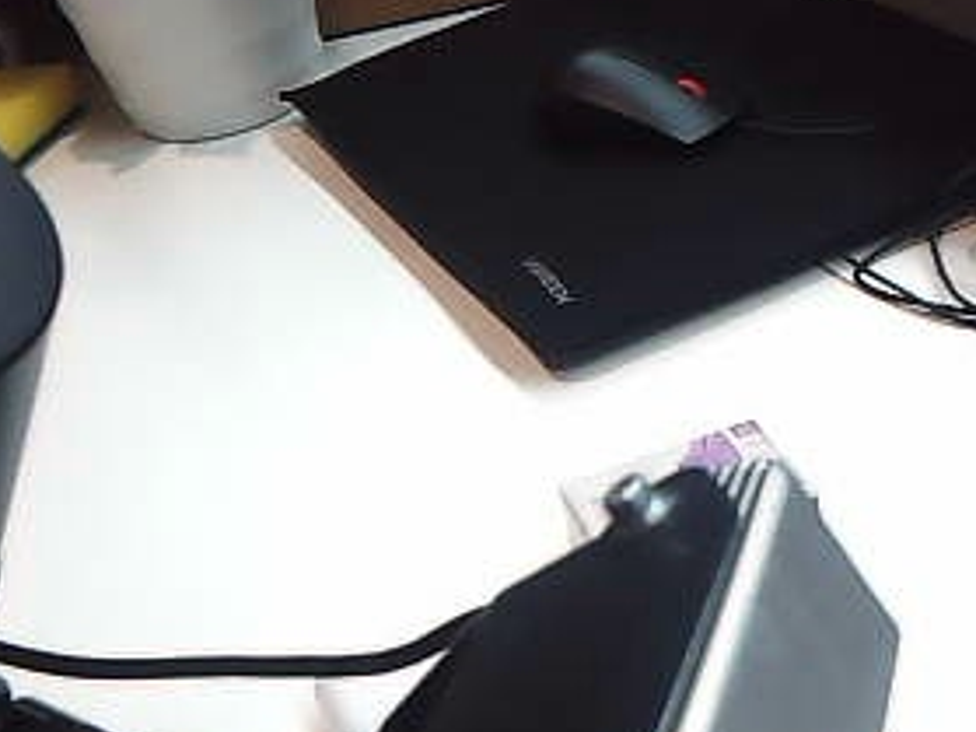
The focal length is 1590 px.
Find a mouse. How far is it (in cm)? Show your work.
Pixel: (606, 89)
Endpoints: (547, 84), (735, 106)
Size in the image = √((735 - 547)² + (106 - 84)²) = 189 px
Physical size ≈ 9.2 cm
Distance from the camera = focal length · physical size / size in the image = 1590 · 9.2 / 189 = 77.4 cm
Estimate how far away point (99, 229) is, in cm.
84.7
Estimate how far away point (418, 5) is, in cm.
98.6
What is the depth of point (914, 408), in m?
0.590
